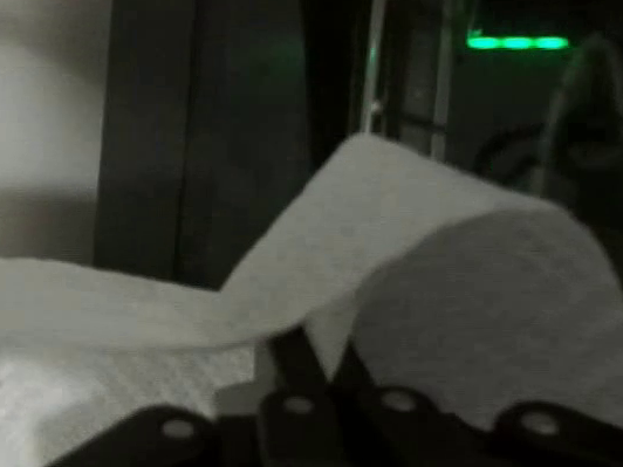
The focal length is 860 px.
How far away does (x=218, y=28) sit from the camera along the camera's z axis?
0.21 meters

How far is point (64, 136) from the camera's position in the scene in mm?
224

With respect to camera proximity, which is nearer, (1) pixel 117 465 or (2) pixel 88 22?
(1) pixel 117 465

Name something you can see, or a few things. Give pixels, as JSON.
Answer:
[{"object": "paper towel", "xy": [91, 310]}]

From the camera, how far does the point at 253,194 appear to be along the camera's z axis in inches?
8.19

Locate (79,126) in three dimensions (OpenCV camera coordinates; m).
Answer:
(-0.063, -0.029, 0.228)

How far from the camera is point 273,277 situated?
6.78 inches

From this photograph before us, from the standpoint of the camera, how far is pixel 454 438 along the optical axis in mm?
124

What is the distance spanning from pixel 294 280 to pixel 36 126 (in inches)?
3.52

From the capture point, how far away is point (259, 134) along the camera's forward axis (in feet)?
0.69

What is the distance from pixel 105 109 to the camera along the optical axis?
0.23 m

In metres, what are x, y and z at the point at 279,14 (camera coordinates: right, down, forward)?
(-0.008, -0.052, 0.210)

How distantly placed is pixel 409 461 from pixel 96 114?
0.15m

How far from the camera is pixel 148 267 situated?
216 mm

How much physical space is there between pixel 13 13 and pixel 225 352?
0.11m
